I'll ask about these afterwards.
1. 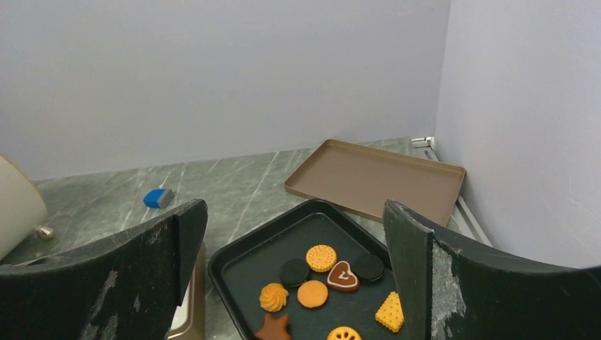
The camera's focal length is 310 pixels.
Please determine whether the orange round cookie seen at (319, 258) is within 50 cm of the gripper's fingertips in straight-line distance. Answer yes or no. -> Yes.
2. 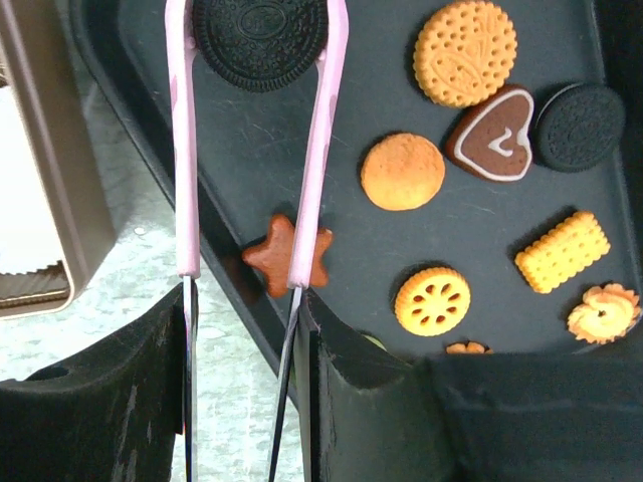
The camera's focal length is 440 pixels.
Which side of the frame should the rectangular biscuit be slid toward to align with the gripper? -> Left.
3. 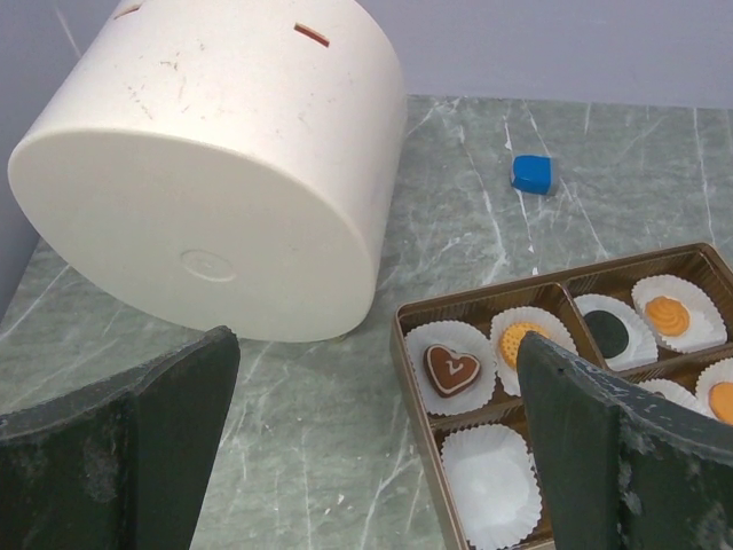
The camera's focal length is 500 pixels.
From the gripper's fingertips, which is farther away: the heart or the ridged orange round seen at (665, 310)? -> The ridged orange round.
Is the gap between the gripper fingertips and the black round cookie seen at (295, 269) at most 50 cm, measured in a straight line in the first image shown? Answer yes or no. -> Yes.
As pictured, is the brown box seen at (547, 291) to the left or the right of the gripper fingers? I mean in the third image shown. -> Right.
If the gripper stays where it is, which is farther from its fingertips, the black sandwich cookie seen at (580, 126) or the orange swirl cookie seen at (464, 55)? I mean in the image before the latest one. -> The black sandwich cookie.
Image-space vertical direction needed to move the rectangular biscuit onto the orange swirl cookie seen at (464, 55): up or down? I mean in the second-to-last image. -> Up.
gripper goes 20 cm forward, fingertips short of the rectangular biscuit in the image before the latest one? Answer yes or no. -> No.
